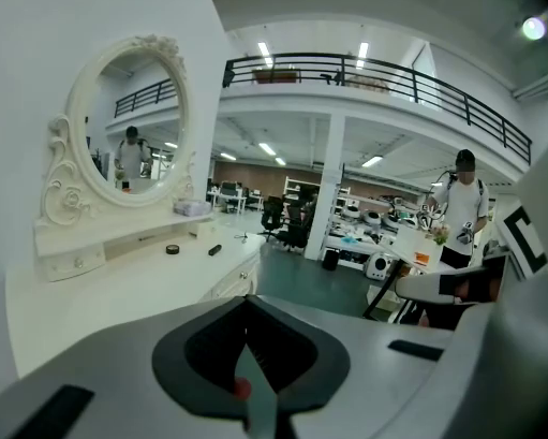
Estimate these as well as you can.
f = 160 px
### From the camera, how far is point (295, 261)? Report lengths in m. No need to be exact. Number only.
2.7

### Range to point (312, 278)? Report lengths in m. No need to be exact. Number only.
2.2

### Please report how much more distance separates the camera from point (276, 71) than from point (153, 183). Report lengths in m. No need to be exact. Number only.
1.9

